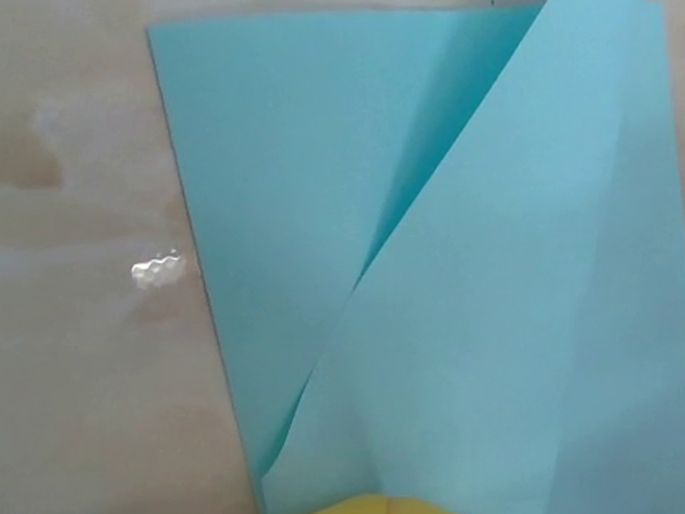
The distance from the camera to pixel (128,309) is 7.7 cm.
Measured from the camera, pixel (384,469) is 9.2 cm away.
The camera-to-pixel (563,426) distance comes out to 10.8 cm.
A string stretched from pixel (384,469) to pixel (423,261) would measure 3.1 cm.
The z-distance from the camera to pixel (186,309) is 8.0 cm.
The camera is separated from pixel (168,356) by 7.9 cm.
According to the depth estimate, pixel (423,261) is 9.4 cm from the camera.
